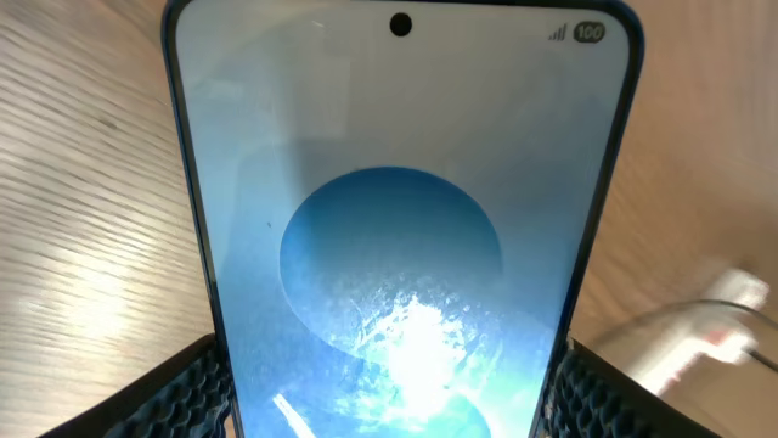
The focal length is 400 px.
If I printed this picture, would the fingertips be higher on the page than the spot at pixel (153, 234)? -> no
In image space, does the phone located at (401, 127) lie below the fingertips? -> no
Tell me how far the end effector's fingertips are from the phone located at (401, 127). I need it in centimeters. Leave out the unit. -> 5.7
